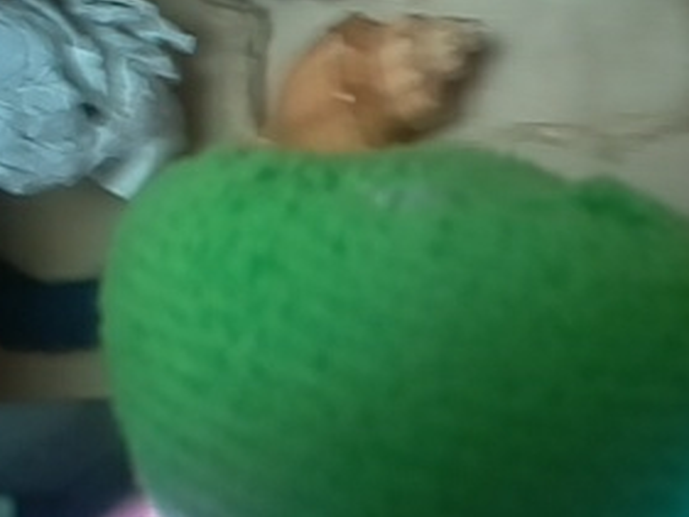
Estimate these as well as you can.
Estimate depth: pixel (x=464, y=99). 179 millimeters
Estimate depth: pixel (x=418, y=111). 176 millimeters
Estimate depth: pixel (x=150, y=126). 173 millimeters
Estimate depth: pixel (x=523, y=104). 176 millimeters
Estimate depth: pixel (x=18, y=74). 160 millimeters
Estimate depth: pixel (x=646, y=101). 168 millimeters
